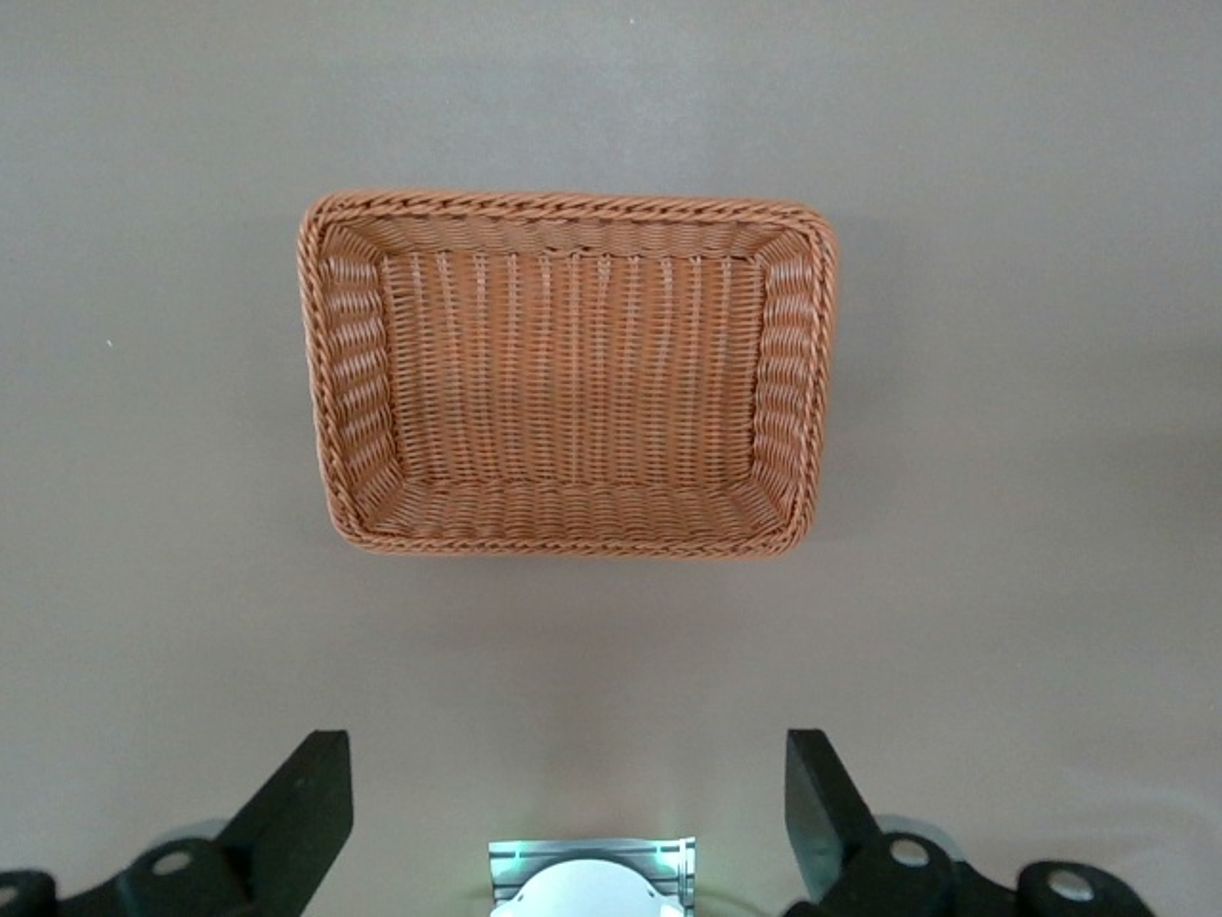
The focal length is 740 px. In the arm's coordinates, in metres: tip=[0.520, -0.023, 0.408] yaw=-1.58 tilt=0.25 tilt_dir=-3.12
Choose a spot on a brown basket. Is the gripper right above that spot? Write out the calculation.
Brown basket: pixel (558, 373)
Going straight down, the gripper lands at: (595, 367)
Error right in the picture ~ -0.027 m
Error up in the picture ~ -0.003 m
Picture right, in the arm's axes = (cos(yaw), sin(yaw)) = (cos(-1.58), sin(-1.58)) = (-0.009, -1.000)
Picture up, in the arm's axes = (-sin(yaw), cos(yaw)) = (1.000, -0.009)
Move = error right * picture right + error up * picture up = -0.027 * (-0.009, -1.000) + (-0.003) * (1.000, -0.009) = (-0.003, 0.027) m
Goal = tip + move = (0.520, -0.023) + (-0.003, 0.027) = (0.517, 0.004) m
Length of the move = sqrt((-0.003)**2 + 0.027**2) = 0.027 m
Lined up (within 0.02 m)? 0.027 >= 0.02, so no
